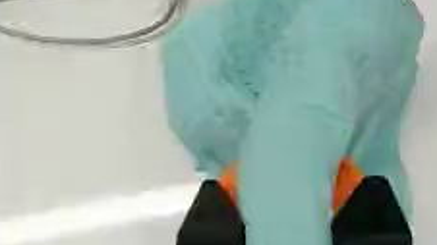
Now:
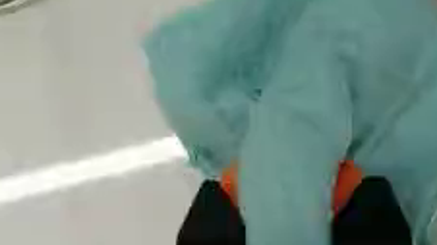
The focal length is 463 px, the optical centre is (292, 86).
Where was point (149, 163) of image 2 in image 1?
hidden
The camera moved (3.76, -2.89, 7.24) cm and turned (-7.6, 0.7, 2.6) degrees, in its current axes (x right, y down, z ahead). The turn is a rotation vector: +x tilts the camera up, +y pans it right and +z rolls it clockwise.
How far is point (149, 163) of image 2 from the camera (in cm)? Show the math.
Same point in image 1: hidden, so can't triangulate
Depth by eye ≈ 22.8 cm
